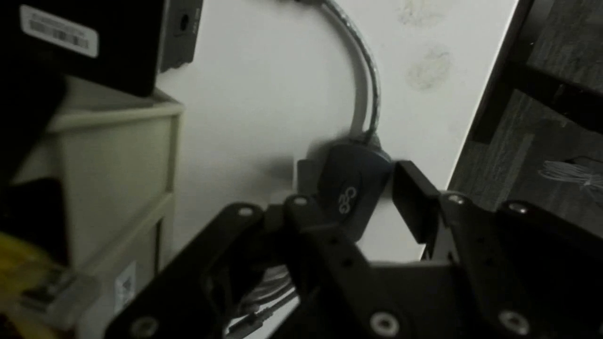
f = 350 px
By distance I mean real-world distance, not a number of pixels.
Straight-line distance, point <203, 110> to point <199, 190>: 5cm.
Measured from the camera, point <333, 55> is 15cm away.
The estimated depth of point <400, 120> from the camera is 16cm.
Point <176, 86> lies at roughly 17cm from the camera.
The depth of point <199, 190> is 19cm.
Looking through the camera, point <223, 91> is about 17cm away.
